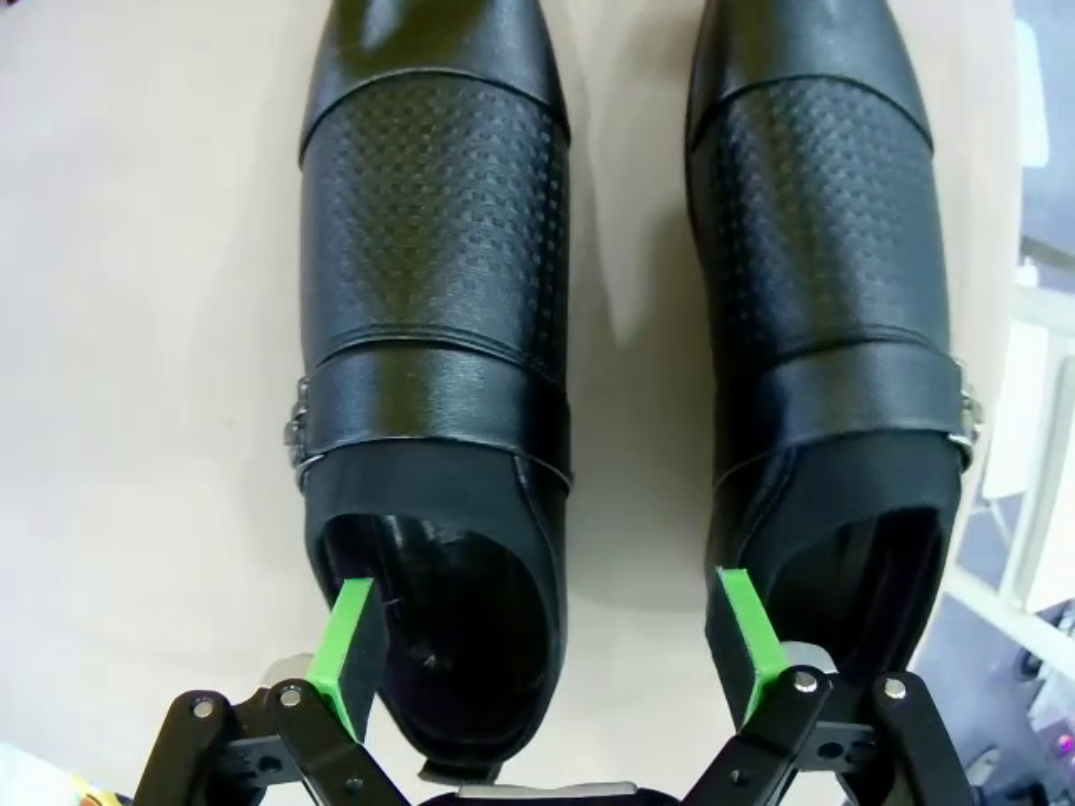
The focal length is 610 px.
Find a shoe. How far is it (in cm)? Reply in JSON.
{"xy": [430, 457], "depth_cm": 13.3}
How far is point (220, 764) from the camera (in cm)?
8.0
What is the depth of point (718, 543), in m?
0.163
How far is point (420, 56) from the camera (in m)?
0.142
